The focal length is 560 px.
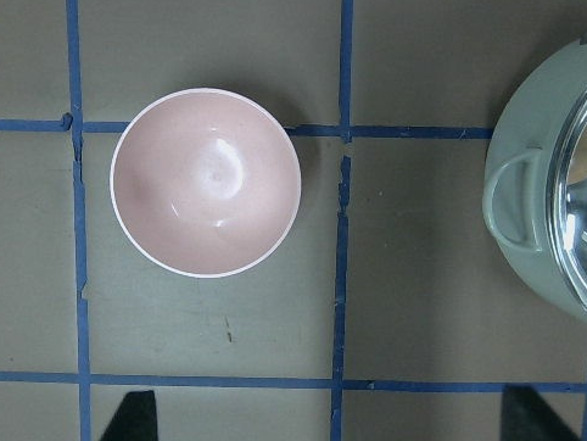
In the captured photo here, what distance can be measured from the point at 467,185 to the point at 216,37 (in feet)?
0.848

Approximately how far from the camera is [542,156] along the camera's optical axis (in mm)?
391

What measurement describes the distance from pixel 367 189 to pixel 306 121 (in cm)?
8.2

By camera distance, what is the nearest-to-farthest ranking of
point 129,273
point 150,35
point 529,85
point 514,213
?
point 514,213 → point 529,85 → point 150,35 → point 129,273

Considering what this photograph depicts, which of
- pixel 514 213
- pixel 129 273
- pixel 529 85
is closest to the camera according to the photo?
pixel 514 213

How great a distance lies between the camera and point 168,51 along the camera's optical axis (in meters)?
0.487

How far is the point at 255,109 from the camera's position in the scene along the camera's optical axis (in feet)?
1.406

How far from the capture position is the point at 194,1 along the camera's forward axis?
480 mm

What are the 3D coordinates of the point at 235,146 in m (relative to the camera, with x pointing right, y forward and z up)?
(-0.051, 0.493, 0.065)

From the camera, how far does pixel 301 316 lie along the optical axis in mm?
529

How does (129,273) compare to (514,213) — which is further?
(129,273)

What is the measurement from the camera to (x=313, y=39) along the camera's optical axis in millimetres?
487

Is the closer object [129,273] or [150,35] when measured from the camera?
[150,35]

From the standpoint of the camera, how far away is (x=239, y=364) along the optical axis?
537 millimetres

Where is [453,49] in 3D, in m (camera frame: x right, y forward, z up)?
(0.139, 0.490, 0.149)

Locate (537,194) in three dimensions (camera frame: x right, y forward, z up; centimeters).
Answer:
(16.9, 39.6, 1.8)

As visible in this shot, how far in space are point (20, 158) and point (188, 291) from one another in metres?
0.193

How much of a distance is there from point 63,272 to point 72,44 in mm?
206

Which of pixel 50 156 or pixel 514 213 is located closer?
pixel 514 213

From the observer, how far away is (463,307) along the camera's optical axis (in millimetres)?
530

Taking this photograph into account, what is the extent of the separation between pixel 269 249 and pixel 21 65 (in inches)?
10.81

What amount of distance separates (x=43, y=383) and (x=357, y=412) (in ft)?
0.986

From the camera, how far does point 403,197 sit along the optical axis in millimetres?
512
